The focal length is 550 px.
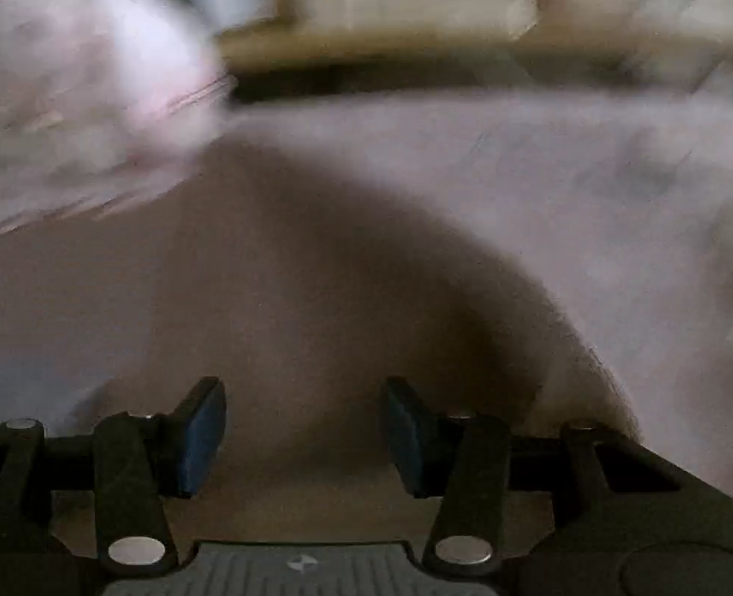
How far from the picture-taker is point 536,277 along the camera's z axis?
26.9 centimetres

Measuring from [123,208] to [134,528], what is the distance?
1.014 ft

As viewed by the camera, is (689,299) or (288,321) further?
(689,299)

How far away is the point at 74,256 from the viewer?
294mm

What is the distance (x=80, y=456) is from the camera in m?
0.08

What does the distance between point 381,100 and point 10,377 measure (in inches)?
12.44

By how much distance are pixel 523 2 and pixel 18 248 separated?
406mm

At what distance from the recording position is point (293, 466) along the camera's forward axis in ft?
0.47

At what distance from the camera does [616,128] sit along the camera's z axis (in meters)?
0.35

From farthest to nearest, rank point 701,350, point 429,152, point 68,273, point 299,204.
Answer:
point 429,152 → point 68,273 → point 701,350 → point 299,204

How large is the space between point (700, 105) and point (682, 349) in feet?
0.81

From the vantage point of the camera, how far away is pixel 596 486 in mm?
71

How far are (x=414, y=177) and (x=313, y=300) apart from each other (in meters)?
0.19

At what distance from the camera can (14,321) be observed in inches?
10.25

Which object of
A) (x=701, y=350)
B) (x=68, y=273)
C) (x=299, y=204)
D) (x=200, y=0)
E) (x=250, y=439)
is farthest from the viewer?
(x=200, y=0)

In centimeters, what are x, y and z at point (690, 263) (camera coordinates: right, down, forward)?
(17.7, -1.5, 26.5)

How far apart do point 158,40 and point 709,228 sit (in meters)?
0.37

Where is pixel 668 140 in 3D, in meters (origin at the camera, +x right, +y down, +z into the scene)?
(0.202, -0.098, 0.317)

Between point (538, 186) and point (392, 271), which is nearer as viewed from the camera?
point (392, 271)

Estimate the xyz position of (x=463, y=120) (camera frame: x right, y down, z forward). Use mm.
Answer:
(70, -122, 372)

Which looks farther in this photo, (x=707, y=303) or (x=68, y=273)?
(x=68, y=273)

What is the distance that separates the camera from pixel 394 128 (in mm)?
371

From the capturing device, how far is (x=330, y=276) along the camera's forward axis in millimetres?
168
